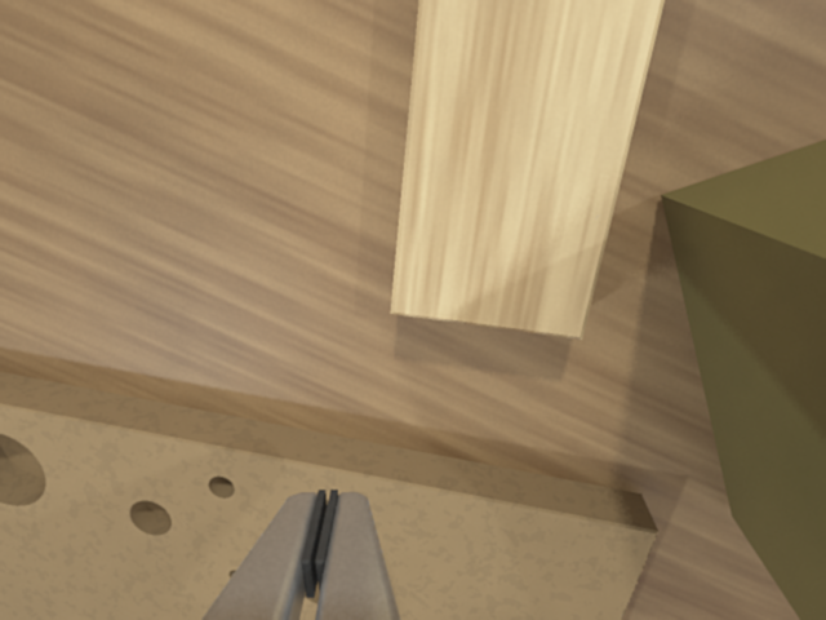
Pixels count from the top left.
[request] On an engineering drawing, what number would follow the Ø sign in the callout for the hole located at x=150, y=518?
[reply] ~1.2cm
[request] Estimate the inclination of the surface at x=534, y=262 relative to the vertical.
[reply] ~90°
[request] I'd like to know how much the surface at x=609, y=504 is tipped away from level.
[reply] ~90°
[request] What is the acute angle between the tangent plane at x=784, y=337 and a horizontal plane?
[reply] ~90°
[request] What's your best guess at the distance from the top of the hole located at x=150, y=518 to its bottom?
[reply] ~0.7cm
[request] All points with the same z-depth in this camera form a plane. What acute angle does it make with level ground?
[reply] ~21°
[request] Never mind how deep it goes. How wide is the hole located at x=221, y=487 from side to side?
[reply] ~0.7cm
